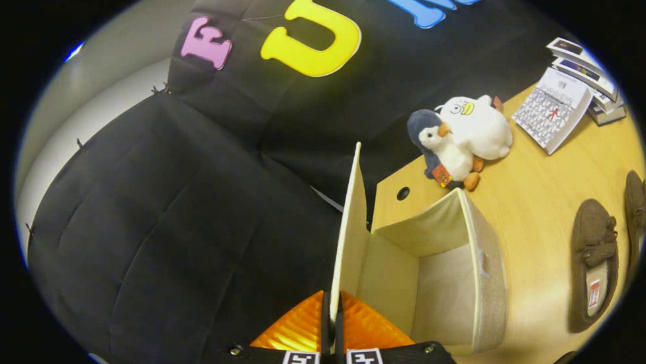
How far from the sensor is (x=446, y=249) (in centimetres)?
37.3

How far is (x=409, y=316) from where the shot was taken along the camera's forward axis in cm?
31.4

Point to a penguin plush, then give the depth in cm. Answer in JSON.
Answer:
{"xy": [440, 149], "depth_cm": 42.8}

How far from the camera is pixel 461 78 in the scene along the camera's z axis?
46.9 centimetres

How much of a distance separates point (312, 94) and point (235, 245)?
2.200ft

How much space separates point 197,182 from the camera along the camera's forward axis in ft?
2.48

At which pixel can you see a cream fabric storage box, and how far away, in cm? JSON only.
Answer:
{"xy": [488, 278], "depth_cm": 17.3}

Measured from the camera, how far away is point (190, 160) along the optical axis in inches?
30.64

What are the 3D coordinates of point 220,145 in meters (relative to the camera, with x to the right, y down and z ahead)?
(-0.459, -0.198, 0.890)

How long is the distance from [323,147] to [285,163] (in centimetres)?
23.3

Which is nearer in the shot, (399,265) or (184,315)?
(399,265)

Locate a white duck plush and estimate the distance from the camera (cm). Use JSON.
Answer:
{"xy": [477, 126], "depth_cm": 37.2}

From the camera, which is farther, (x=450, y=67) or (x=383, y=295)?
(x=450, y=67)

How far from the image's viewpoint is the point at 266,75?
694 mm

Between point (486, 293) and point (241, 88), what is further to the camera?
point (241, 88)

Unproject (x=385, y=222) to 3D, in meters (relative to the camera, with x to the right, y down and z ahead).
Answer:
(0.203, 0.144, 0.671)

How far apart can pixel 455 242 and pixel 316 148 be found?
0.67 metres

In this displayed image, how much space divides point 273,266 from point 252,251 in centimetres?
10.1

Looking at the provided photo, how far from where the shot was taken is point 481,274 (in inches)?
6.46

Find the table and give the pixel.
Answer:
[537,193]

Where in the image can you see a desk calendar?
(551, 115)

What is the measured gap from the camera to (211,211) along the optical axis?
73.0 centimetres
